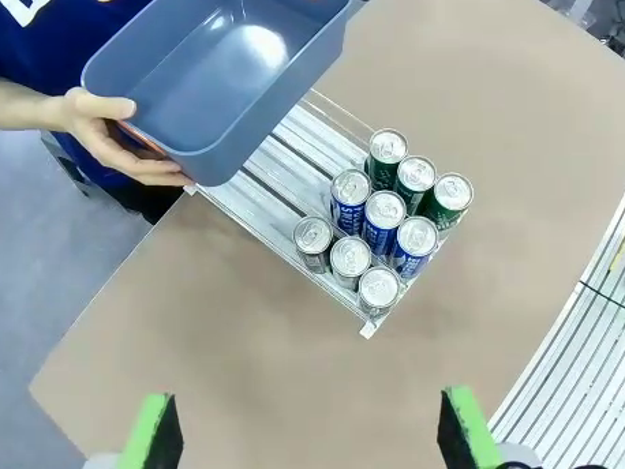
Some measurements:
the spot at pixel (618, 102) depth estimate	31.2 inches.
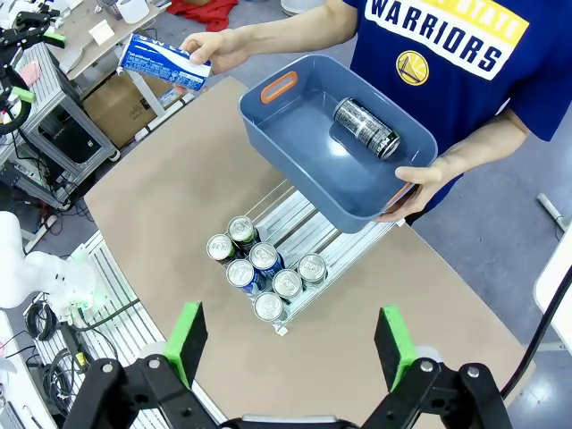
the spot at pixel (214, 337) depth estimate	26.7 inches.
